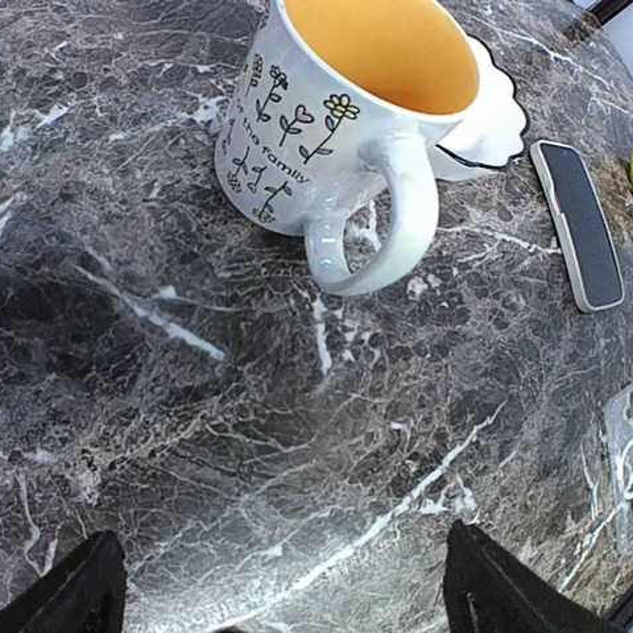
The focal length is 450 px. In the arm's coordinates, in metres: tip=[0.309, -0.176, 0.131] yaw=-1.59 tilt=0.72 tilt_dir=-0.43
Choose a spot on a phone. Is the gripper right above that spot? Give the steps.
Phone: at (578, 214)
Going straight down, the gripper lands at: (201, 487)
Gap right in the picture ≈ 0.301 m
Gap up in the picture ≈ 0.187 m
Picture right, in the arm's axes = (cos(yaw), sin(yaw)) = (cos(-1.59), sin(-1.59)) = (-0.019, -1.000)
Picture up, in the arm's axes = (-sin(yaw), cos(yaw)) = (1.000, -0.019)
Move = gap right × picture right + gap up × picture up = 0.301 × (-0.019, -1.000) + 0.187 × (1.000, -0.019) = (0.181, -0.305) m
Goal = tip + move = (0.309, -0.176) + (0.181, -0.305) = (0.490, -0.481) m
Distance to move = √(0.181² + (-0.305)²) = 0.355 m
Lined up (within 0.02 m)? 0.355 ≥ 0.02, so no
